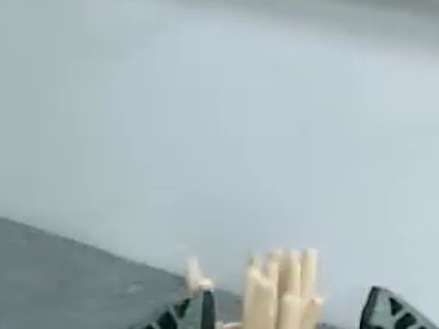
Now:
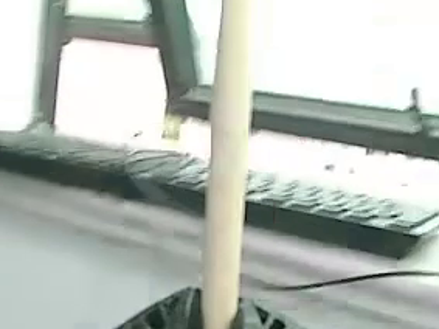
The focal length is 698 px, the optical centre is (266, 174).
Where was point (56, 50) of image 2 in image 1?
out of view
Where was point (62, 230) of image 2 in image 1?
out of view
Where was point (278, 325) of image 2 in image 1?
on the gripper
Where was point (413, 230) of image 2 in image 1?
out of view
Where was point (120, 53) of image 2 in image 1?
out of view
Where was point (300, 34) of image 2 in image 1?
out of view
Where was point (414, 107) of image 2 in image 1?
out of view
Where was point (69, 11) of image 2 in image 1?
out of view
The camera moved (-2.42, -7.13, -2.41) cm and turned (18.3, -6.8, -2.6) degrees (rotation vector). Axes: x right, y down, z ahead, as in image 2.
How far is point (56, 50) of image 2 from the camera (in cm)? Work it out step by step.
Same point in image 1: out of view, so can't triangulate
Depth ≈ 76.3 cm
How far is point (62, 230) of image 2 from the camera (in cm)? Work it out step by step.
Same point in image 1: out of view, so can't triangulate
Depth ≈ 57.9 cm
